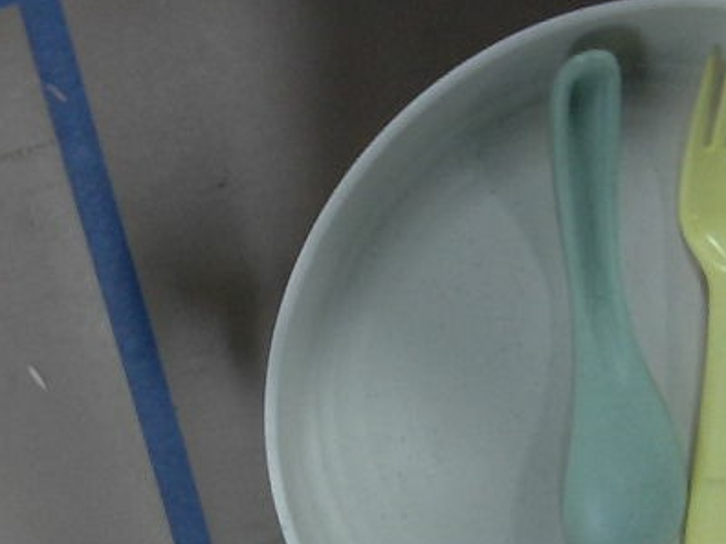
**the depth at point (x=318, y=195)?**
Depth: 22.2 cm.

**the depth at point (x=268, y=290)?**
Depth: 22.7 cm.

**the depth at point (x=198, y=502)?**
Depth: 24.0 cm.

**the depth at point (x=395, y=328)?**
Depth: 23.0 cm.

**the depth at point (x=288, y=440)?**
Depth: 22.1 cm.

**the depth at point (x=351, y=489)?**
Depth: 23.8 cm.

